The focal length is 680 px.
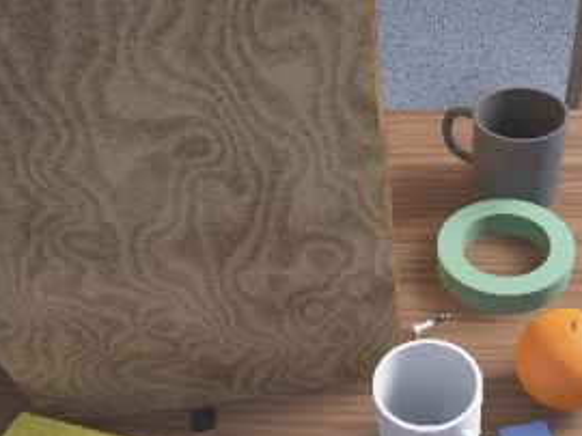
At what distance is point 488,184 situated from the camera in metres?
0.600

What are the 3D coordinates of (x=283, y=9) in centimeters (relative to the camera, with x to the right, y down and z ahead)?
(-0.1, -8.9, 31.5)

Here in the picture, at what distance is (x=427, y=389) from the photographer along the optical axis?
44.2 centimetres

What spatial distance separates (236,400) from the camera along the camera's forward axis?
51.2 cm

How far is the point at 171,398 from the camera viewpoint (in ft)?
1.667

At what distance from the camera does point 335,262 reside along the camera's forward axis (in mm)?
418

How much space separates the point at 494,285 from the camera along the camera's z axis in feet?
1.703

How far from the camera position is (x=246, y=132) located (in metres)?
0.356

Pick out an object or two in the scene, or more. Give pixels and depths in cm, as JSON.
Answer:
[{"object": "mug", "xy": [434, 398], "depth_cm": 44.8}]

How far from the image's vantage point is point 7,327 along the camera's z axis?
0.450m
